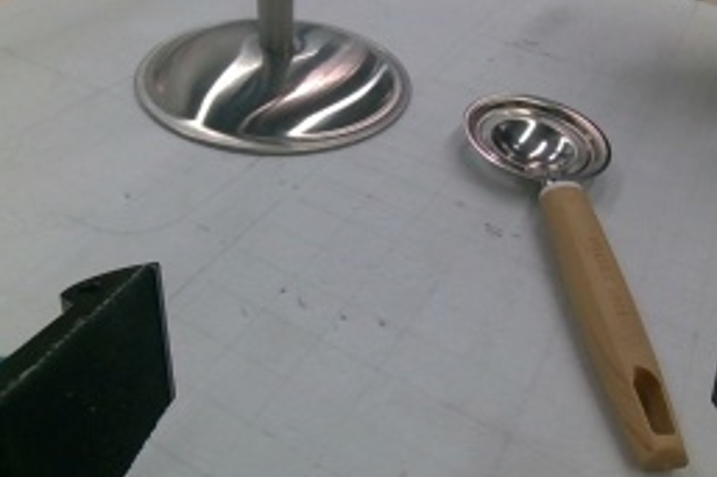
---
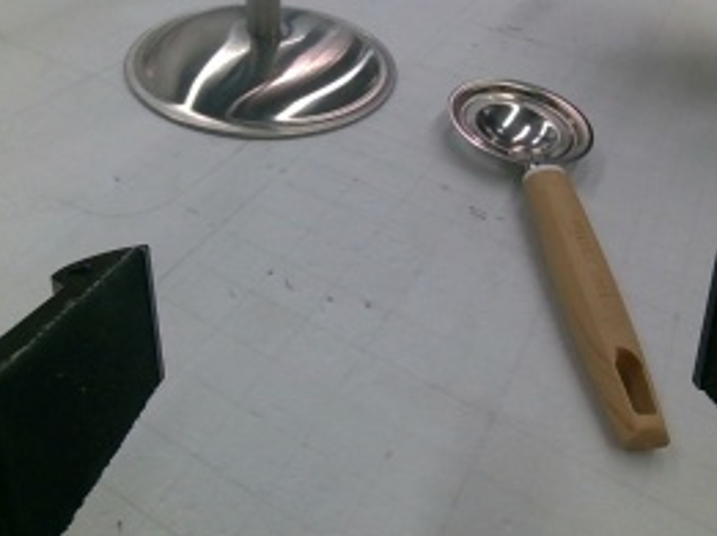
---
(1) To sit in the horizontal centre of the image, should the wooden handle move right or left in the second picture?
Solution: left
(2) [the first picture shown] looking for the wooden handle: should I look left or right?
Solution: right
